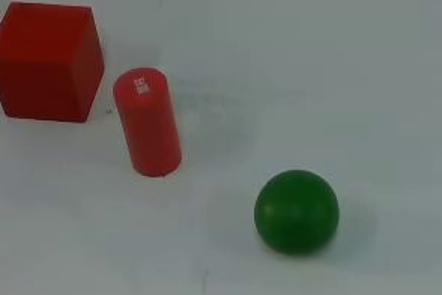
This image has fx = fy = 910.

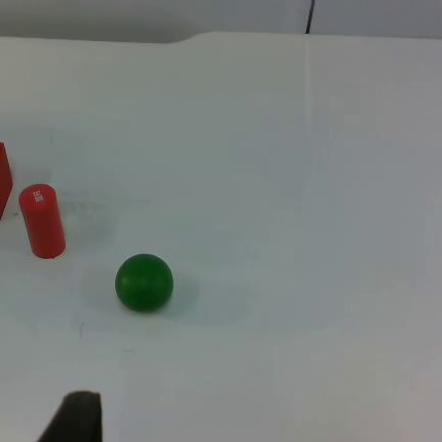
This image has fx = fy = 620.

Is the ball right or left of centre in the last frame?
Left

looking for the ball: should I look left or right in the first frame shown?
Right

